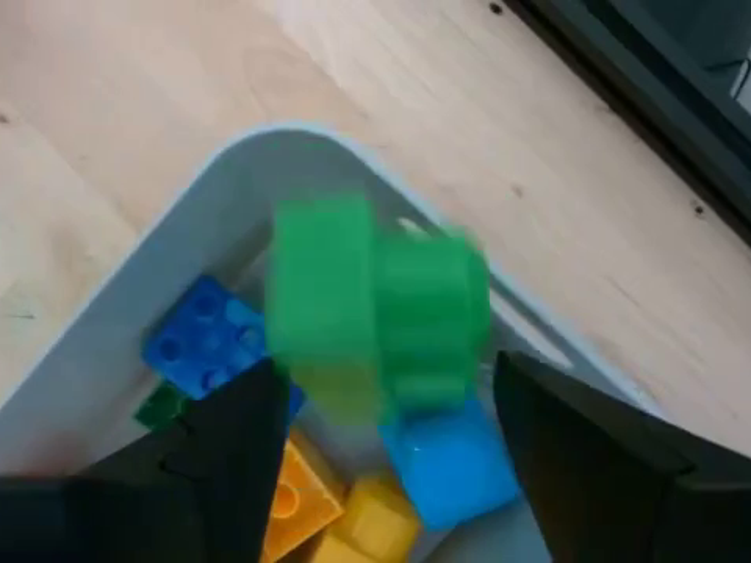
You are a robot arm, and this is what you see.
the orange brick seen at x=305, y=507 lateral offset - Left 2.2 cm
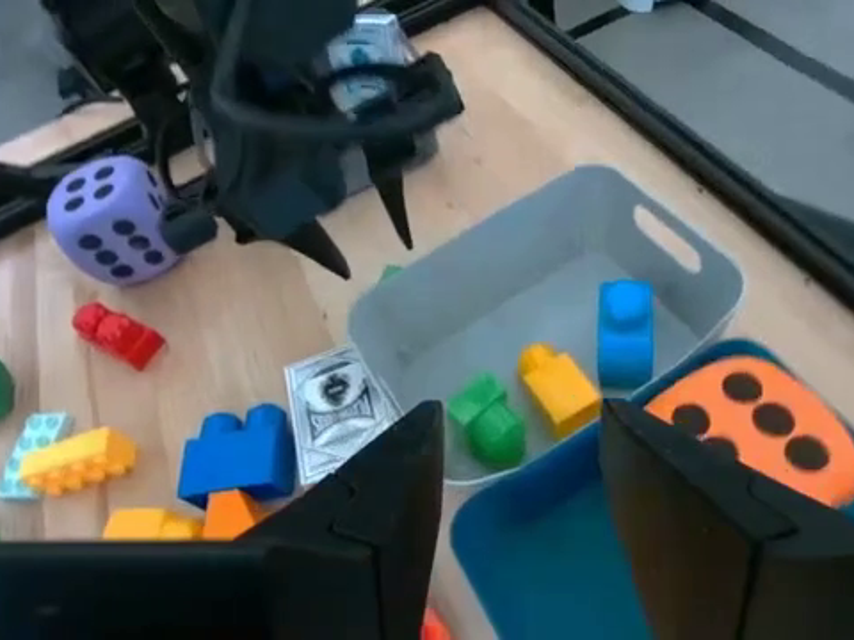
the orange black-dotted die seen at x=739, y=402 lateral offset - Right 11.5 cm
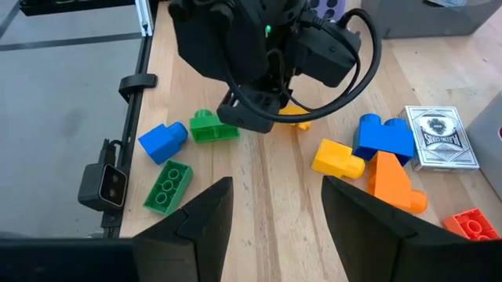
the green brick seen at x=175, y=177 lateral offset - Left 10.7 cm
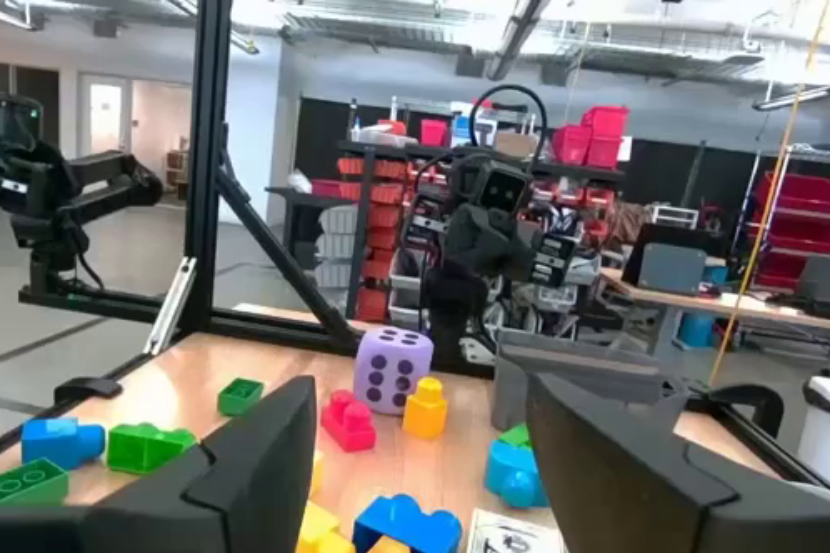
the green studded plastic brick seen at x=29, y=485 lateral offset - Left 24.2 cm
